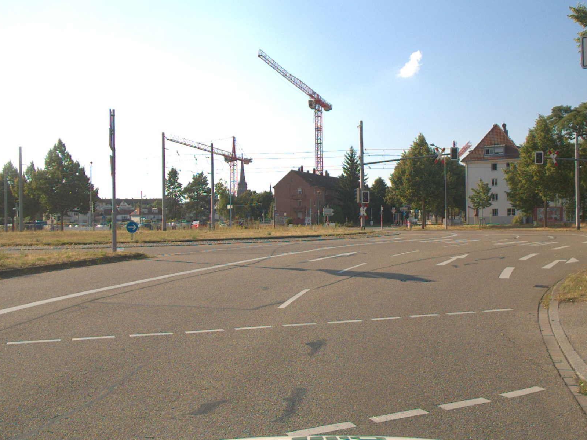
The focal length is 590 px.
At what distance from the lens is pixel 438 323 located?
8.59m

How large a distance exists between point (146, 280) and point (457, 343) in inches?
364

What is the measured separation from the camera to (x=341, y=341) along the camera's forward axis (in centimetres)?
738

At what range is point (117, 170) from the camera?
21607 millimetres

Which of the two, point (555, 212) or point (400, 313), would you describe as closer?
point (400, 313)

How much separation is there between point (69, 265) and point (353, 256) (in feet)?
31.3

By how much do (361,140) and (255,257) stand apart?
2843 centimetres

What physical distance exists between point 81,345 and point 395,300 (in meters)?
5.79

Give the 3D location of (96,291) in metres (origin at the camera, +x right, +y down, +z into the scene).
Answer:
(-4.05, 1.40, 12.30)

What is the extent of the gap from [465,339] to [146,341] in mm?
3973

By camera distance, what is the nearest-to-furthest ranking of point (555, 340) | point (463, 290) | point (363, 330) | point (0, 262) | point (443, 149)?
point (555, 340), point (363, 330), point (463, 290), point (0, 262), point (443, 149)

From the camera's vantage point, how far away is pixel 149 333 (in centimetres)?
788

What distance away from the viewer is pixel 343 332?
7.88 metres

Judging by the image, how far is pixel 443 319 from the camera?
8902 mm

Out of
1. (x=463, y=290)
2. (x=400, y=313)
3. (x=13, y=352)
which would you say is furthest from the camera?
(x=463, y=290)

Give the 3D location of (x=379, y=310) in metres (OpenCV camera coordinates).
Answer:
(1.43, 1.43, 9.74)

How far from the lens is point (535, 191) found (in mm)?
60807

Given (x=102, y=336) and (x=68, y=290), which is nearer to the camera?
(x=102, y=336)

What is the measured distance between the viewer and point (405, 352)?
6.80 metres

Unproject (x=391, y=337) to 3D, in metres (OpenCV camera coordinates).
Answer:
(1.27, 1.44, 7.63)

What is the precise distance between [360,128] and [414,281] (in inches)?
1397

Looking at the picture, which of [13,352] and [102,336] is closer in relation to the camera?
[13,352]

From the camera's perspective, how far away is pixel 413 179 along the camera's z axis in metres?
76.9
